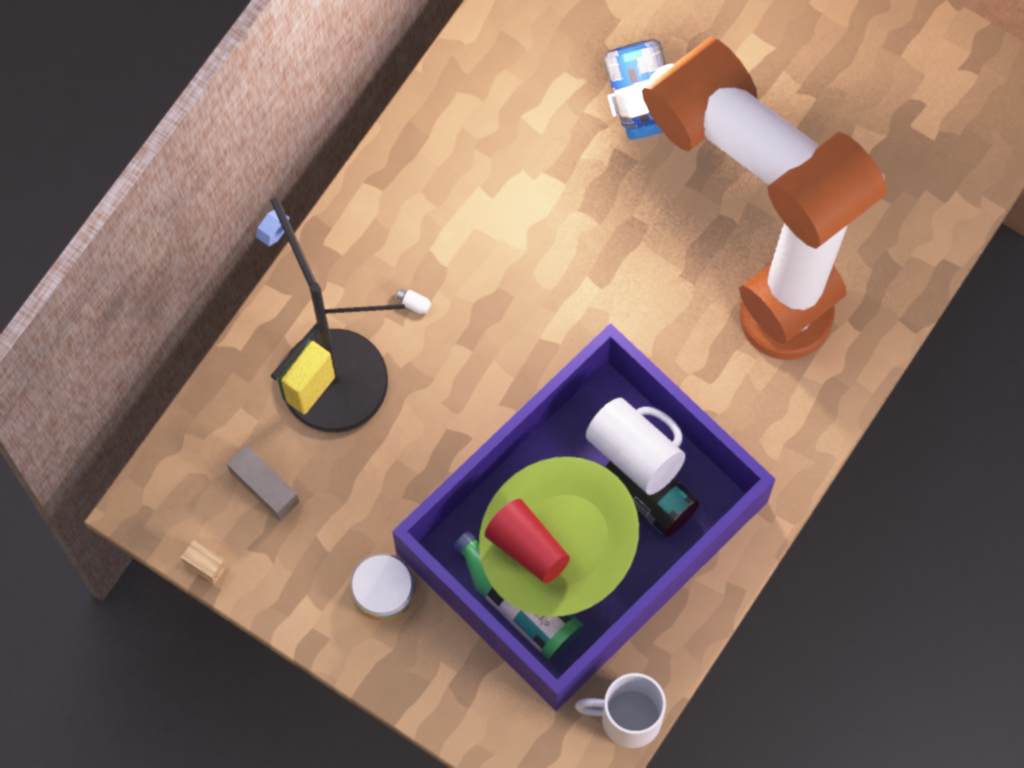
Tell me the distance from the camera to the can seen at (382, 586). Use a full sentence. -> From the look of it, the can seen at (382, 586) is 3.78 m from the camera.
What's the depth of the cup seen at (527, 541) in this frame? Use a full sentence. -> The cup seen at (527, 541) is at a depth of 3.70 m.
How far off is the sponge seen at (306, 377) from the can seen at (382, 586)? Use a full sentence. -> In the real scene, the can seen at (382, 586) and the sponge seen at (306, 377) are separated by 0.33 m, point to point.
camera to the mug seen at (637, 444) distance pls
Use a full sentence. -> The depth of the mug seen at (637, 444) is 3.73 m.
Work out how far point (565, 593) is from the camera's viewpoint. Use a full sentence. -> Along the camera's viewing axis, point (565, 593) is 3.72 m out.
Which object lies further away from the lens, point (75, 316) or point (757, 621)? Use a full sentence. -> Given point (75, 316) and point (757, 621), the farther one from the lens is point (757, 621).
What's the 3D distance the mug seen at (637, 444) to the cup seen at (527, 541)? Use a full sentence. -> The segment joining the mug seen at (637, 444) and the cup seen at (527, 541) has a length of 0.19 m.
